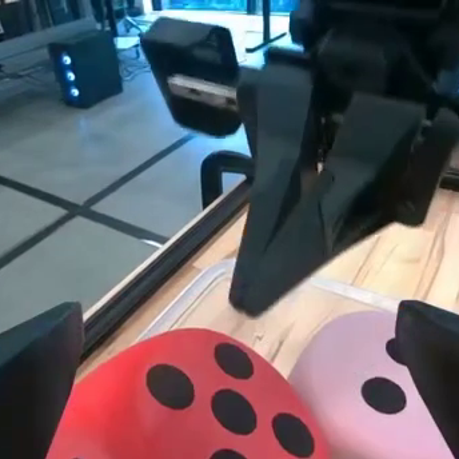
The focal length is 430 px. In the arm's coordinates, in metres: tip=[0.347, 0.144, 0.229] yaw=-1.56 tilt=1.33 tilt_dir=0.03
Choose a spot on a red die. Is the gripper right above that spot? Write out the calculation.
Red die: pixel (179, 414)
Where the gripper would land: (251, 432)
Gap right in the picture ≈ -0.021 m
Gap up in the picture ≈ 0.000 m
Picture right, in the arm's axes = (cos(yaw), sin(yaw)) = (cos(-1.56), sin(-1.56)) = (0.011, -1.000)
Picture up, in the arm's axes = (-sin(yaw), cos(yaw)) = (1.000, 0.011)
Move = gap right × picture right + gap up × picture up = -0.021 × (0.011, -1.000) + 0.000 × (1.000, 0.011) = (0.000, 0.021) m
Target = tip + move = (0.347, 0.144) + (0.000, 0.021) = (0.347, 0.165) m
Distance to move = √(0.000² + 0.021²) = 0.021 m
Lined up (within 0.02 m)? 0.021 ≥ 0.02, so no
